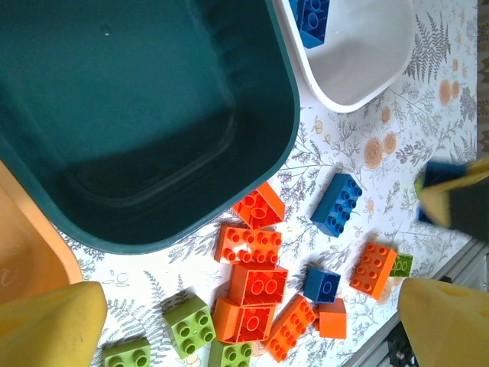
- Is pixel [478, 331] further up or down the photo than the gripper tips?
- down
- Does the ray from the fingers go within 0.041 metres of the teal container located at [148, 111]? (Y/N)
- N
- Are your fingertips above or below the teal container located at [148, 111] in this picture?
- below
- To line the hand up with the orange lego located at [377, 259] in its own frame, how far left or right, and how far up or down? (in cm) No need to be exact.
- right 16 centimetres; down 17 centimetres
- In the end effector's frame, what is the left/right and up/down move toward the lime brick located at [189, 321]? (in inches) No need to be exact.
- left 2 inches; down 5 inches
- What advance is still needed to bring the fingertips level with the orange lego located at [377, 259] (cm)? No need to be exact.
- 22 centimetres
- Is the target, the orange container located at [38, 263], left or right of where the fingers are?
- left
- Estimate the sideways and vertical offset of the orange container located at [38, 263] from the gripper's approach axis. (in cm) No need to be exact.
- left 13 centimetres; down 5 centimetres
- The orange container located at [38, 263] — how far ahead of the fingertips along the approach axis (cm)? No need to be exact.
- 7 centimetres
